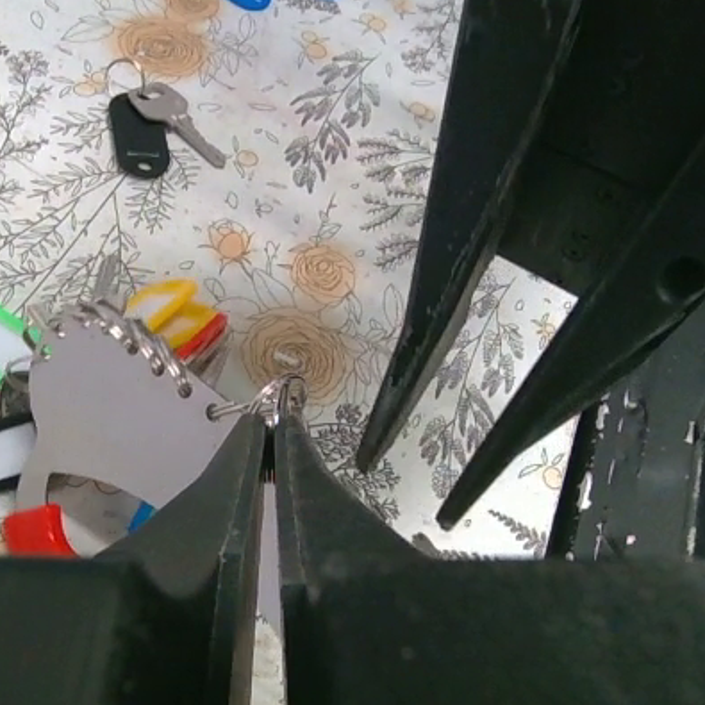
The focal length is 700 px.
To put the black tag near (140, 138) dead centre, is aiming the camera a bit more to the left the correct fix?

yes

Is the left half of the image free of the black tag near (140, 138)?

no

